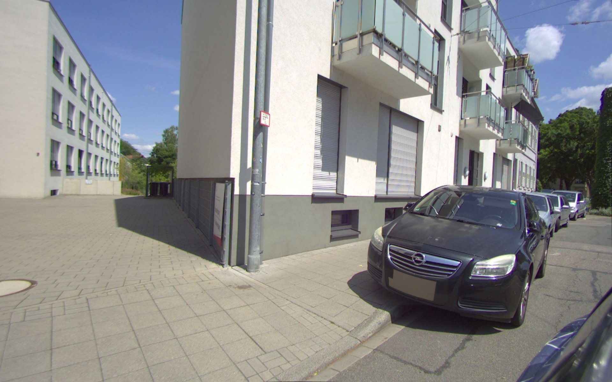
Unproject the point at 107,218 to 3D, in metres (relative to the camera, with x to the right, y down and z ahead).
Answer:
(-6.54, 0.99, 10.63)

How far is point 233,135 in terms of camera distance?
494cm

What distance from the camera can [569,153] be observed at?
131 feet

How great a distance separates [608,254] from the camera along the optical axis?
25.0ft

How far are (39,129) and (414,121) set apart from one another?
20050 millimetres

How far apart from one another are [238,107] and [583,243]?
1033 cm

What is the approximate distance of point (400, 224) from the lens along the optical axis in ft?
13.7

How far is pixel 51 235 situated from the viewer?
705 cm

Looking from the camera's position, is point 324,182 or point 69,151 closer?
point 324,182

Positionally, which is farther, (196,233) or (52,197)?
(52,197)

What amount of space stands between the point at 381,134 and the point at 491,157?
434 inches

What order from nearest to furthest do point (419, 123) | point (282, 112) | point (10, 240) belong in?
point (282, 112), point (10, 240), point (419, 123)

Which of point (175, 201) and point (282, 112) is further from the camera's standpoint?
point (175, 201)

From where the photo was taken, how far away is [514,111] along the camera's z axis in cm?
2028

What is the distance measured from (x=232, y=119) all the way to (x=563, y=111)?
7862 centimetres

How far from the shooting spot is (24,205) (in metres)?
13.8

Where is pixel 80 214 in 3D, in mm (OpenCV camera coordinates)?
(-8111, 943, 11600)

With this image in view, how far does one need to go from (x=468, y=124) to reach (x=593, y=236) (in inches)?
220

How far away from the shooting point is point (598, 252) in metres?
7.84

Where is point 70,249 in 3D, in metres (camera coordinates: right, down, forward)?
(-4.14, 1.08, 5.66)

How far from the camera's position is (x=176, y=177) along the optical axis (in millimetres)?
17850

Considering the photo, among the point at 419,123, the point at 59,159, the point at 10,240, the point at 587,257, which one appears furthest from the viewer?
the point at 59,159

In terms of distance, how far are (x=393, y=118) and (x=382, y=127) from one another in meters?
0.68
